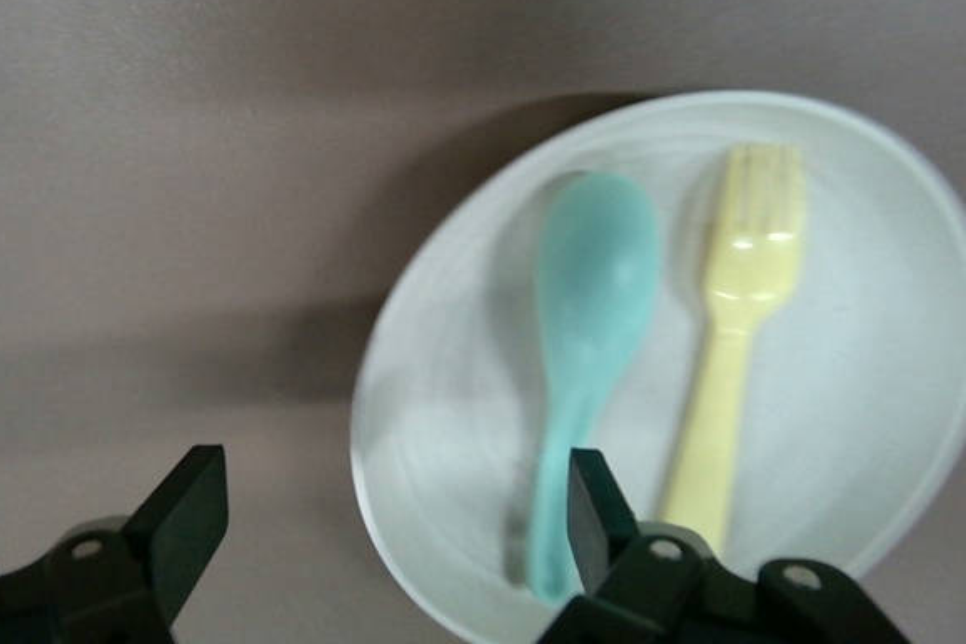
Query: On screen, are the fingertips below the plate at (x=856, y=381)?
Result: Yes.
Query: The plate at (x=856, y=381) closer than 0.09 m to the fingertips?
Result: No
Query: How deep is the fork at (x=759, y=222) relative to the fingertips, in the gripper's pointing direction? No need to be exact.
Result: 4 cm along the approach axis.
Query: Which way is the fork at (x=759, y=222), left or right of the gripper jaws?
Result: Right, I think.
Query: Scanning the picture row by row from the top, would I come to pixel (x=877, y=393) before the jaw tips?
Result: Yes.
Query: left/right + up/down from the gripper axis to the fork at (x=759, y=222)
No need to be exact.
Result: You'd move 11 cm to the right and 7 cm up.
